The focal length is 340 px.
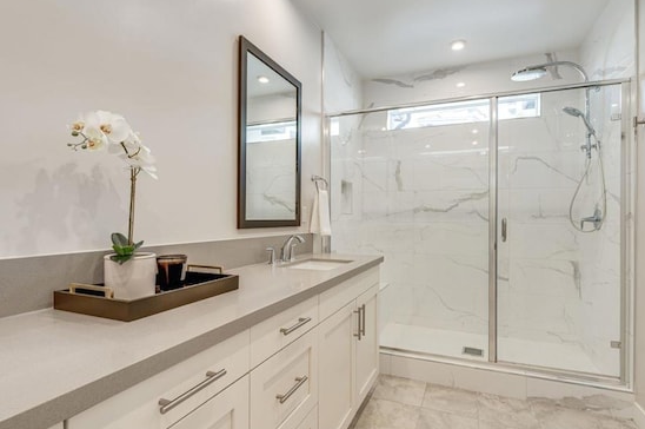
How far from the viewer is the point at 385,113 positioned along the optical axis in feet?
10.1

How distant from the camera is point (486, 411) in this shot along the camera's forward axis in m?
1.87

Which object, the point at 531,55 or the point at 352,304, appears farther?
the point at 531,55

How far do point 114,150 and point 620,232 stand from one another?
259cm

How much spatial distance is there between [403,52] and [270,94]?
1549 millimetres

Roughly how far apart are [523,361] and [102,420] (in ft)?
8.02

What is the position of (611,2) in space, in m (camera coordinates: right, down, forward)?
(1.85, -1.35, 2.09)

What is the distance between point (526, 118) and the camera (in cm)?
257

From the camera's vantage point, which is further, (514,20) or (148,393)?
(514,20)

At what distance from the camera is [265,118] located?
1.87 meters

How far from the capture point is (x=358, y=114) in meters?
2.87

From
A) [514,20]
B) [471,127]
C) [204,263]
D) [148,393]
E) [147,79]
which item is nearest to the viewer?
[148,393]

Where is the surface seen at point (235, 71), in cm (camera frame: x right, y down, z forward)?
(-41, -68, 165)

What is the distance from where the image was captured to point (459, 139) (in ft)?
9.31

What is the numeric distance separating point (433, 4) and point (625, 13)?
3.66 ft

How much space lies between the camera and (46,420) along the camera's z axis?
46 cm

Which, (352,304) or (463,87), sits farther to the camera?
(463,87)

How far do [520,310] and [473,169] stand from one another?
1.20 meters

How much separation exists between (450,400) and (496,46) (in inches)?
105

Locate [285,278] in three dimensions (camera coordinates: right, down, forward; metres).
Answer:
(-0.15, 0.26, 1.36)

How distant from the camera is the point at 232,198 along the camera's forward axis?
163 centimetres

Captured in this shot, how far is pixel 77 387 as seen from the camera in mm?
496

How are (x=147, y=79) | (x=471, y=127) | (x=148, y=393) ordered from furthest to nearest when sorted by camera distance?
(x=471, y=127), (x=147, y=79), (x=148, y=393)
